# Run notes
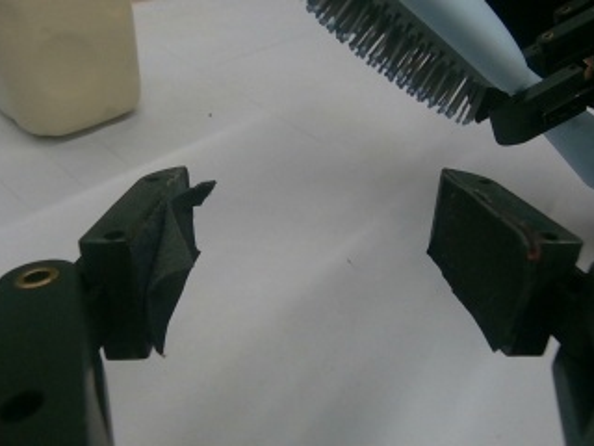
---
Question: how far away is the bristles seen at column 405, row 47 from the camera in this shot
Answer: ~16.4 cm

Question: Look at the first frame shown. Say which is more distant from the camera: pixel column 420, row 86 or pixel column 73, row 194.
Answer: pixel column 73, row 194

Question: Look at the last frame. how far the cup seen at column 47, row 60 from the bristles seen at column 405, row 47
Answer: ~18.7 cm

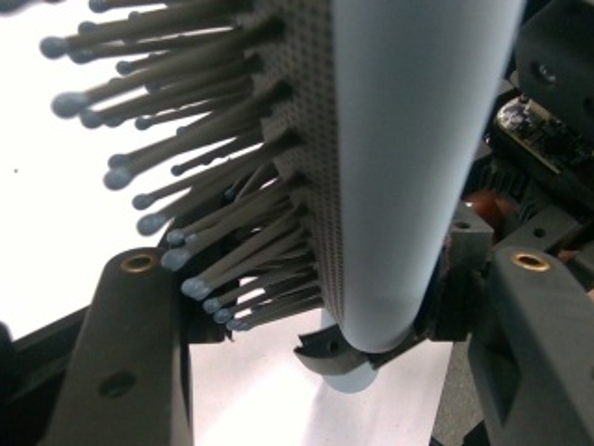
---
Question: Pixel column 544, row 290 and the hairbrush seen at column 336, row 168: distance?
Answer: ~4.4 cm

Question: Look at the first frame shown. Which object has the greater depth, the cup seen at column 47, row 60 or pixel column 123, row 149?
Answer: pixel column 123, row 149

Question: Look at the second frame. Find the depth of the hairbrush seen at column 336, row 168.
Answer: ~5.8 cm

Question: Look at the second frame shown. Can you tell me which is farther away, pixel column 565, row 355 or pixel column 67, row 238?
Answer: pixel column 67, row 238

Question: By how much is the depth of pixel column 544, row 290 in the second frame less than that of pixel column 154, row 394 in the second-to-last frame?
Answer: 8.7 cm

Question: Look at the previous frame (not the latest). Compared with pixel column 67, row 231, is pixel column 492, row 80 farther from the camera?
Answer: nope

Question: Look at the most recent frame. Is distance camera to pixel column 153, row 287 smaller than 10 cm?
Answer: yep

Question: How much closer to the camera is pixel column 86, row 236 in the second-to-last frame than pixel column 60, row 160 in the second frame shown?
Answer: 18.0 cm

